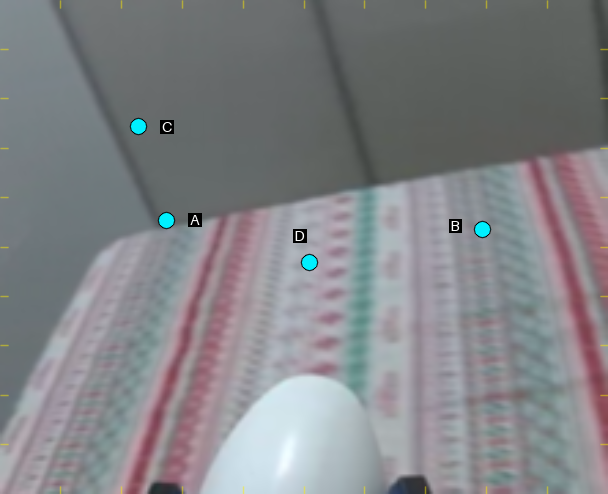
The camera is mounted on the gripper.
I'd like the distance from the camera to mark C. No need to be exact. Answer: 110 centimetres.
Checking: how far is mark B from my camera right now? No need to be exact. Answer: 55 centimetres.
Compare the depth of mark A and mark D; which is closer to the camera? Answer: Mark D.
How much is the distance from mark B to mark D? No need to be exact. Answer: 15 centimetres.
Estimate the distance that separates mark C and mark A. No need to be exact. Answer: 19 centimetres.
